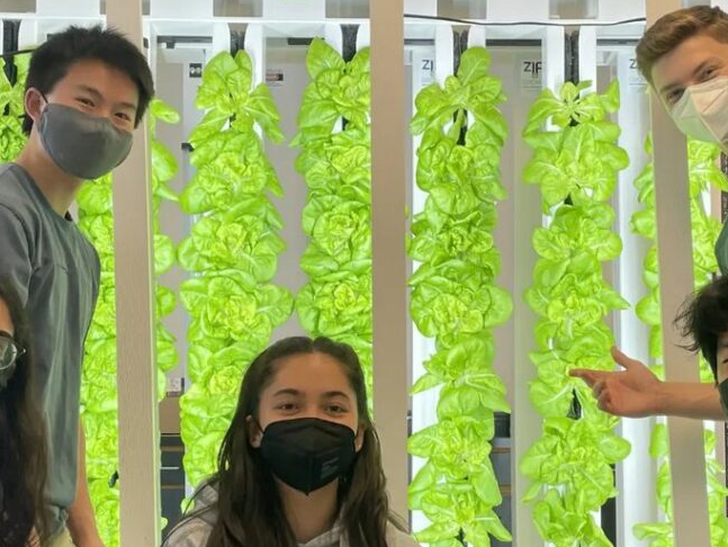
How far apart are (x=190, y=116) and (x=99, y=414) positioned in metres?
2.18

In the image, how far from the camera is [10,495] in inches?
62.0

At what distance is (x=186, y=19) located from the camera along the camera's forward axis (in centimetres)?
253

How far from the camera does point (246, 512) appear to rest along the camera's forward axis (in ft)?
5.69

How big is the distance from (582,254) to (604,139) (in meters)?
0.28

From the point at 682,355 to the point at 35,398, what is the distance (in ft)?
4.32

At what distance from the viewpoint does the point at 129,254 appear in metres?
2.20

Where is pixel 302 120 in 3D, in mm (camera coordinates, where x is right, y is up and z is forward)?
(-144, 355, 2461)

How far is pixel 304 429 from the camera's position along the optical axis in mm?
1699

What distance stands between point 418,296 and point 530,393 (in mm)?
354

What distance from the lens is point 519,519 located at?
2693mm

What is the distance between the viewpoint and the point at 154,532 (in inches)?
86.0

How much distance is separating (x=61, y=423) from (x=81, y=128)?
21.0 inches

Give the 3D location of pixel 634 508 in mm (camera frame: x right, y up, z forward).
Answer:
(717, -623, 2743)

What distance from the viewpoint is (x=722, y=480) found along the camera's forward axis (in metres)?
2.75

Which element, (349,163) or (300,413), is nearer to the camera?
(300,413)

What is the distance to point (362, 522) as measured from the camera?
177 centimetres

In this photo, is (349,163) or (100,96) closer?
(100,96)

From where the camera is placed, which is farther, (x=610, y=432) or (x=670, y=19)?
(x=610, y=432)

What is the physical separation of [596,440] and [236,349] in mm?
855

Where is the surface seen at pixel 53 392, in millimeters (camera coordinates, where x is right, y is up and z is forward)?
(-551, -211, 1870)
